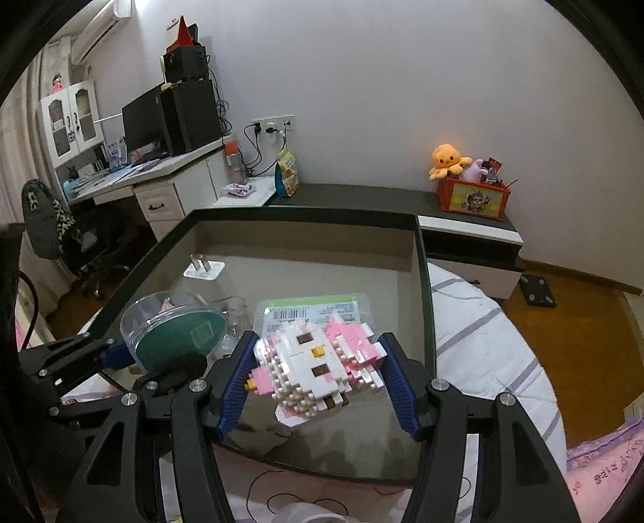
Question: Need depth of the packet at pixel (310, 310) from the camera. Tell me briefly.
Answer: Looks like 17.9 cm.

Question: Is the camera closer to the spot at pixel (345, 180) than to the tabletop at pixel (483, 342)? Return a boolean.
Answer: False

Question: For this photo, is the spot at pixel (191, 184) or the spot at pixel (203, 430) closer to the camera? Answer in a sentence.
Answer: The spot at pixel (203, 430) is closer to the camera.

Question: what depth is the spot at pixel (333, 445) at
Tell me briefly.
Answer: Around 13.3 cm.

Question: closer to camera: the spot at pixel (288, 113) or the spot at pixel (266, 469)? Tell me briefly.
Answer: The spot at pixel (266, 469), by the look of it.

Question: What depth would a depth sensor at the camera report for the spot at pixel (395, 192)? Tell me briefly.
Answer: Depth: 112.8 cm.

